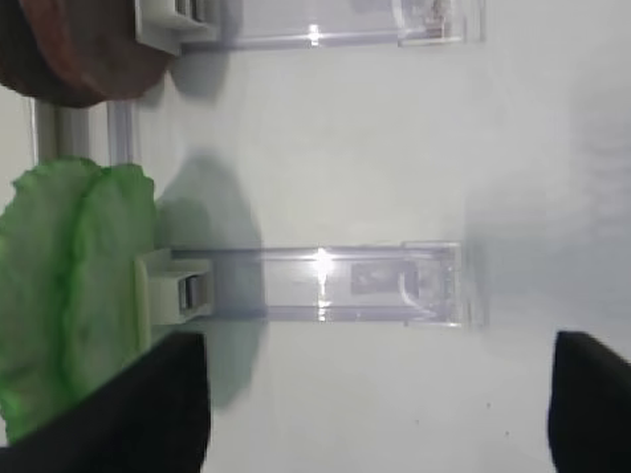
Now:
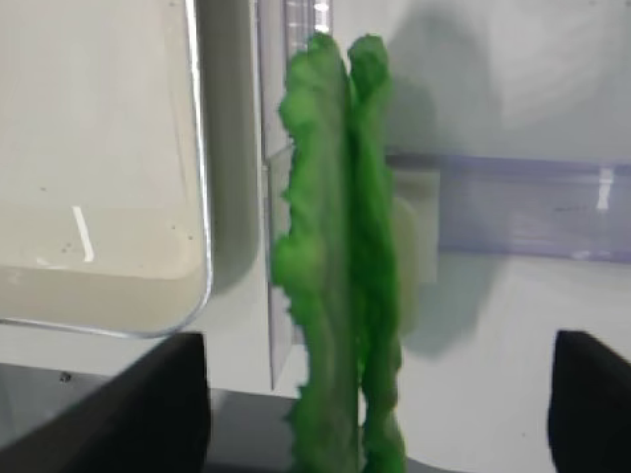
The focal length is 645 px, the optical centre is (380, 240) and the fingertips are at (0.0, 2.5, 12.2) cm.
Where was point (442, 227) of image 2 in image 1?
[218, 300]
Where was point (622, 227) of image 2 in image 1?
[338, 292]
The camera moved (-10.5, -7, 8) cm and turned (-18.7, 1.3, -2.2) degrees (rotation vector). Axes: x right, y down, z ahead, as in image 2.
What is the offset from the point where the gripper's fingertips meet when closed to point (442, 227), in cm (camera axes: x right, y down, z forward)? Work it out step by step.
Same point in image 1: (218, 300)
Lens distortion: small
Corrected for the turn = (218, 300) rotated by (18.7, -1.3, 2.2) degrees = (200, 79)
Parallax in x = 200 - 442 = -242 px
Pixels from centre = 200 - 380 = -180 px
Depth = (focal length · move right - pixels from centre · move ahead) / parallax = (645 · (-10.5) - (-180) · 8) / (-242) = (-6772.5 - (-1440)) / (-242) = -5332.5 / (-242) = 22.0 cm
Right of the camera = (x - centre x) · depth / focal length = (442 - 380) · 22.0 / 645 = 2.1 cm
Down from the camera = (y - centre y) · depth / focal length = (227 - 240) · 22.0 / 645 = -0.4 cm
Offset = (right, down, depth) - fingertips = (2.1, -0.4, 22.0) - (0.0, 2.5, 12.2) = (2.1, -2.9, 9.8) cm
Is that point where the fingertips would close? no
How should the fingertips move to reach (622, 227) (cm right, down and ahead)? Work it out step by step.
Same point in image 1: (338, 292)
Lens distortion: small
Corrected for the turn = (338, 292) rotated by (18.7, -1.3, 2.2) degrees = (324, 76)
Parallax in x = 324 - 622 = -298 px
Pixels from centre = 324 - 380 = -56 px
Depth = (focal length · move right - pixels from centre · move ahead) / parallax = (645 · (-10.5) - (-56) · 8) / (-298) = (-6772.5 - (-448)) / (-298) = -6324.5 / (-298) = 21.2 cm
Right of the camera = (x - centre x) · depth / focal length = (622 - 380) · 21.2 / 645 = 8.0 cm
Down from the camera = (y - centre y) · depth / focal length = (227 - 240) · 21.2 / 645 = -0.4 cm
Offset = (right, down, depth) - fingertips = (8.0, -0.4, 21.2) - (0.0, 2.5, 12.2) = (8.0, -2.9, 9.0) cm
Is that point where the fingertips would close? no
